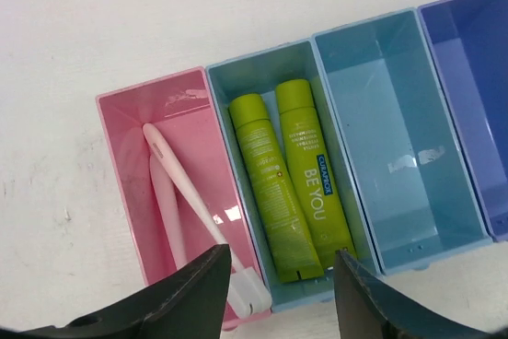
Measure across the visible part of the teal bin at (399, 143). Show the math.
True size ~ 16.5 cm
Edges: (359, 22), (437, 260)
Apparent size = sqrt((437 - 359)**2 + (260 - 22)**2) = 250 px
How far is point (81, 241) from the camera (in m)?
0.300
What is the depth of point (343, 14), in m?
0.313
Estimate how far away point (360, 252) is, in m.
0.268
